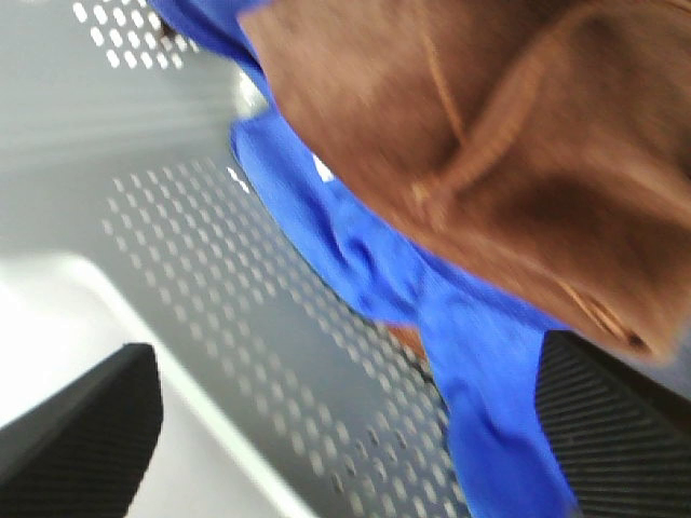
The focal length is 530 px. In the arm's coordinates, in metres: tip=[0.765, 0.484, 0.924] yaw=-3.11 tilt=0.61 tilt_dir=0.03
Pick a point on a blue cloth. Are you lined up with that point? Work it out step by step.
Blue cloth: pixel (483, 335)
Where the gripper would land if lowered vertically: (479, 257)
Offset right in the picture ≈ -0.006 m
Offset up in the picture ≈ -0.050 m
Picture right, in the arm's axes = (cos(yaw), sin(yaw)) = (cos(-3.11), sin(-3.11)) = (-1.000, -0.032)
Picture up, in the arm's axes = (-sin(yaw), cos(yaw)) = (0.032, -1.000)
Move = offset right × picture right + offset up × picture up = -0.006 × (-1.000, -0.032) + (-0.050) × (0.032, -1.000) = (0.004, 0.050) m
Goal = tip + move = (0.765, 0.484) + (0.004, 0.050) = (0.769, 0.534) m
Distance to move = √(0.004² + 0.050²) = 0.050 m
Lined up (within 0.02 m)? 0.050 ≥ 0.02, so no
